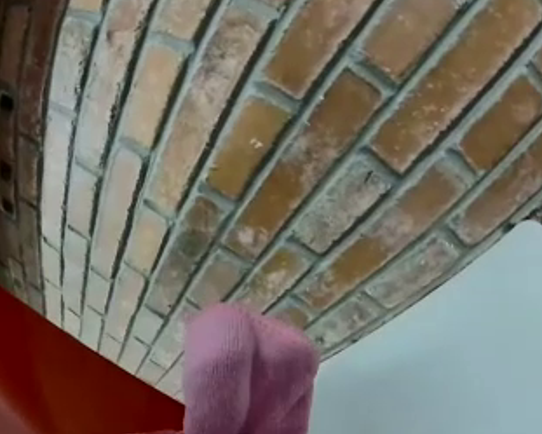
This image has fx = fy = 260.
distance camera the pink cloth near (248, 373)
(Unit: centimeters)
9cm
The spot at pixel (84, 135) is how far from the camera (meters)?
0.30m
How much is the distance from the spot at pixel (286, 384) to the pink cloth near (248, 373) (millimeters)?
18mm
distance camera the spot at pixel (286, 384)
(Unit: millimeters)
92mm
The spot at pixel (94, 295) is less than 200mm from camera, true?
no
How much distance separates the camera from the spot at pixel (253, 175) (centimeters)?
30cm
